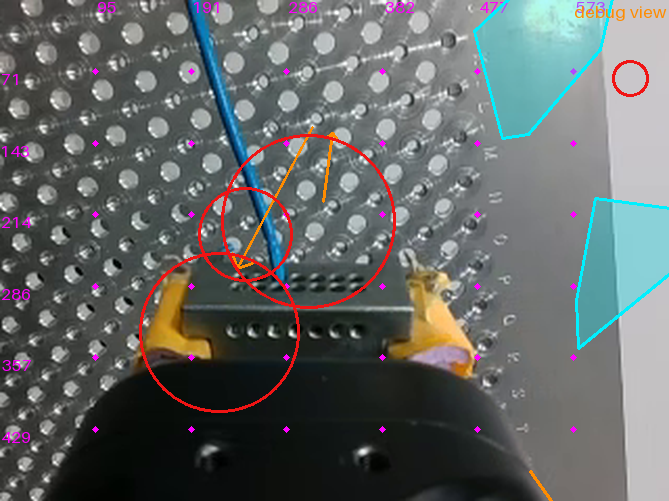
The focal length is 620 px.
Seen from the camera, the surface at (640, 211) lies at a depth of 30.2 centimetres.
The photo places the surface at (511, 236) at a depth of 29.6 centimetres.
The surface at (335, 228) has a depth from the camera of 29.5 centimetres.
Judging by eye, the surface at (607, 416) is 32.3 centimetres from the camera.
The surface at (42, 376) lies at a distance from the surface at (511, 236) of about 24.6 centimetres.
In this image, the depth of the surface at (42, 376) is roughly 31.9 centimetres.
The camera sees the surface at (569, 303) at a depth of 30.5 centimetres.
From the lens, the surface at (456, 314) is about 30.8 centimetres away.
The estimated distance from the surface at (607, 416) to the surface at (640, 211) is 10.4 centimetres.
